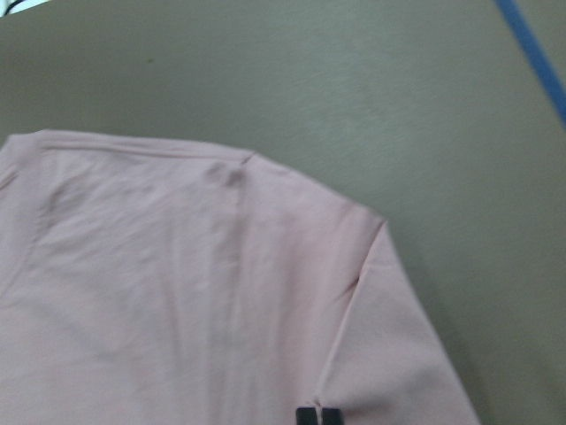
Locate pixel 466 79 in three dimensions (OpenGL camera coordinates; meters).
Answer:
(0.103, 0.074, -0.230)

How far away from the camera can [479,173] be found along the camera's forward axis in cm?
21.4

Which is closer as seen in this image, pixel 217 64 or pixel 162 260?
pixel 162 260

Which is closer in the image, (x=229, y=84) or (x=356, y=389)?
(x=356, y=389)

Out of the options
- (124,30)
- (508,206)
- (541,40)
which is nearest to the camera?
(508,206)

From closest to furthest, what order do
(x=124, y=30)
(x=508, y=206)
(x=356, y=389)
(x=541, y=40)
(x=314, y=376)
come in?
(x=356, y=389)
(x=314, y=376)
(x=508, y=206)
(x=541, y=40)
(x=124, y=30)

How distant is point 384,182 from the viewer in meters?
0.220

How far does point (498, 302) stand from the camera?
0.640 ft

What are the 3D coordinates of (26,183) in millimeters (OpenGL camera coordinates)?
(-156, 17, -248)

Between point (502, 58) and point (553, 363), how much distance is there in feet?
0.531

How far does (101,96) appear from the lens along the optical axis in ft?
0.856

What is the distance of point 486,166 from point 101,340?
0.222 m

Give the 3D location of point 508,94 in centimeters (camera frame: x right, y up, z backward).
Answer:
(12.3, 6.4, -22.4)

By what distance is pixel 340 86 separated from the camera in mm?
240

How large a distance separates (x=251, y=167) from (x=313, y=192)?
3.8 cm

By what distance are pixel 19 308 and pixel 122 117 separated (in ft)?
0.409

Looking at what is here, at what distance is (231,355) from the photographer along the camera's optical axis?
20.3 cm

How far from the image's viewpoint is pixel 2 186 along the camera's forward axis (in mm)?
251

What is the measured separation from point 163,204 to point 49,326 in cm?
8.9

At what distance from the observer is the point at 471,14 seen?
0.241 metres

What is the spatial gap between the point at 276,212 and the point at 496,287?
0.115 m

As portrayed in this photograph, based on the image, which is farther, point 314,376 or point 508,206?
point 508,206

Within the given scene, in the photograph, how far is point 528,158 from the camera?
213 mm
